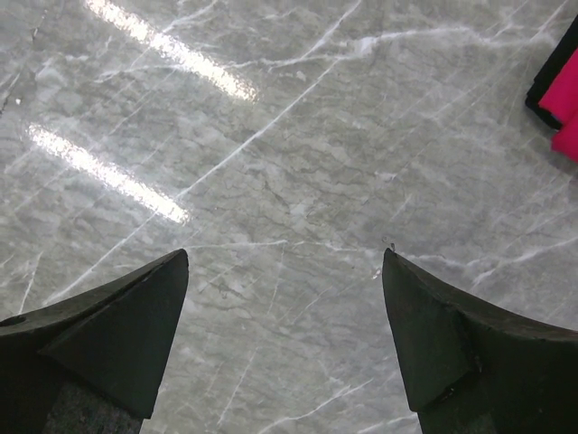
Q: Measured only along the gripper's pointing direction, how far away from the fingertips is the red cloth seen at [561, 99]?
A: Around 5.5in
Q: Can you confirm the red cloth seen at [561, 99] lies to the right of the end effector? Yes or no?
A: Yes
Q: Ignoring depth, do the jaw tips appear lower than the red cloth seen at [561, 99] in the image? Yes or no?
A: Yes
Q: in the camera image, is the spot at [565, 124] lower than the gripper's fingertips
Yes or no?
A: No
